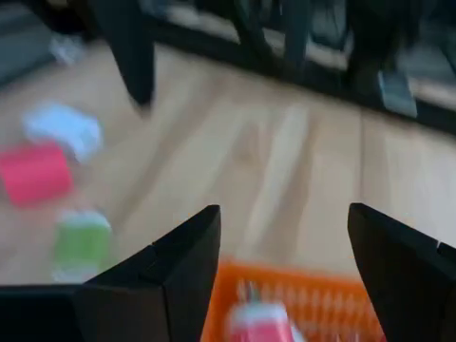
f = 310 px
The left/right displacement of the white block near (56,123) relative to the tool tip is 18.6 cm to the left.
The distance from the fingertips to the red block-shaped adapter near (32,167) is 20.0 cm.
The orange basket near (326,300) sits 9.2 cm from the gripper's fingertips.
Depth-wise, along the approach, the white block near (56,123) lies in front of the fingers by 16.2 cm.
